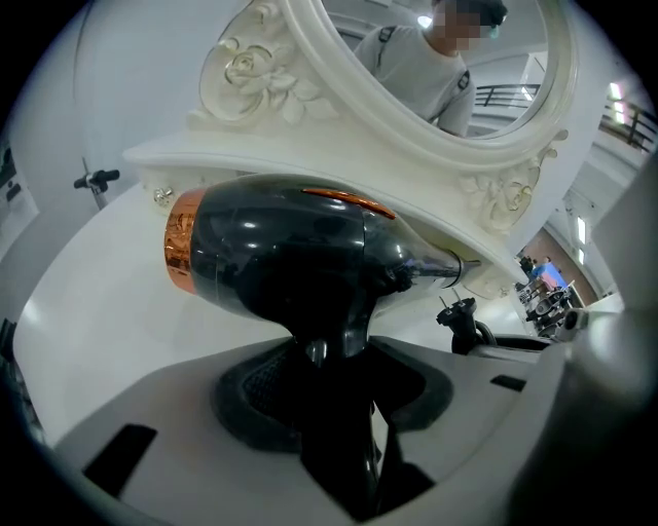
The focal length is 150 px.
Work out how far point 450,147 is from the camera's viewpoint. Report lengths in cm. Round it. 16 cm.
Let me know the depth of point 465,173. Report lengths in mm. 190 mm.
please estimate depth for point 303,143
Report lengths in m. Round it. 0.19 m.
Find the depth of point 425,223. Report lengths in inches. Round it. 6 in.
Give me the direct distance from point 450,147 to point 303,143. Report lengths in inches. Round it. 8 in.
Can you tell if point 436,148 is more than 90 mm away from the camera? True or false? True.
